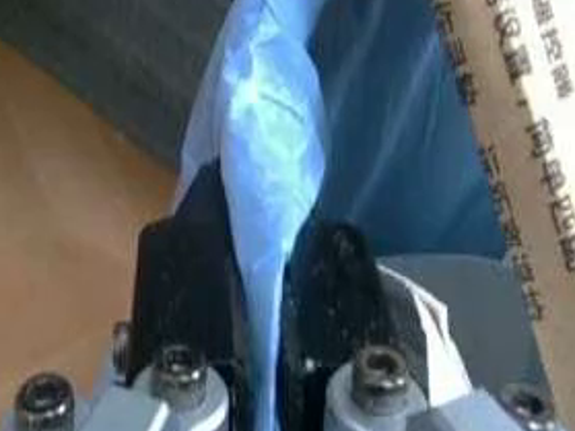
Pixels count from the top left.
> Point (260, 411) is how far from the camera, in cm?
9 cm
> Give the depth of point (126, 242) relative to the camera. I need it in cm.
99 cm
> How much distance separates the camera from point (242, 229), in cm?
10 cm
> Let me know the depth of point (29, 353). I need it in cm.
81 cm
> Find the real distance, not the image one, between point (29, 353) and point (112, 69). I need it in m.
0.37 m
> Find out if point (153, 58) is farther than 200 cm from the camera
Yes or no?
No
